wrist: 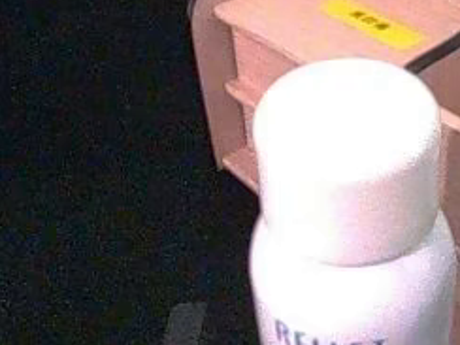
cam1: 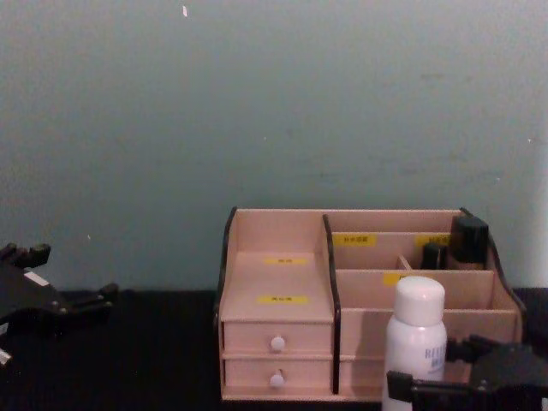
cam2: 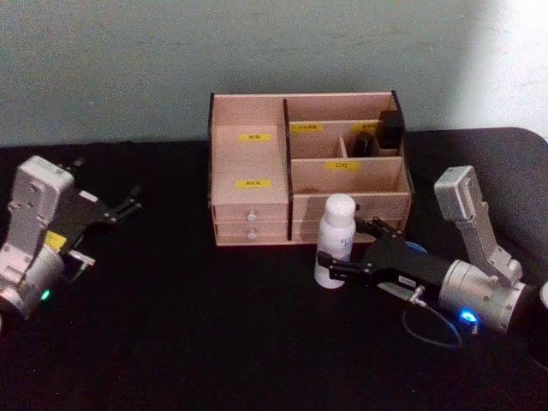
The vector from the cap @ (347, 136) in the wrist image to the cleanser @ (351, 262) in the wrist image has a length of 2.4 cm.
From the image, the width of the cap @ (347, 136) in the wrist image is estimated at 3.4 cm.
